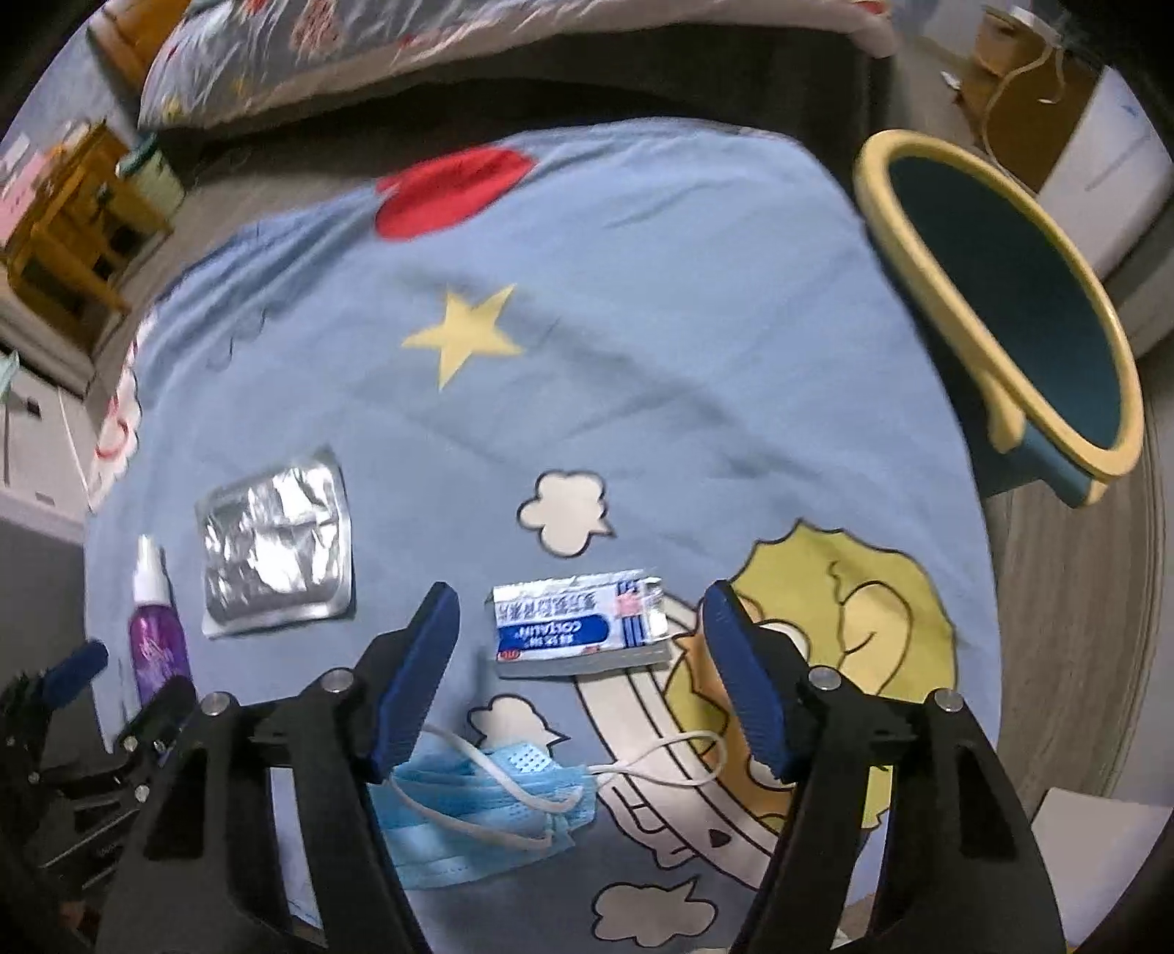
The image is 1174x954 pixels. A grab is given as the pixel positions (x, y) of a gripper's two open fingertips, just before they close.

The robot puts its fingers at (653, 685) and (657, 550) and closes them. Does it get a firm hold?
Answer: Yes

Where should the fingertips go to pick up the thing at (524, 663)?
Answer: [[570, 544], [586, 708]]

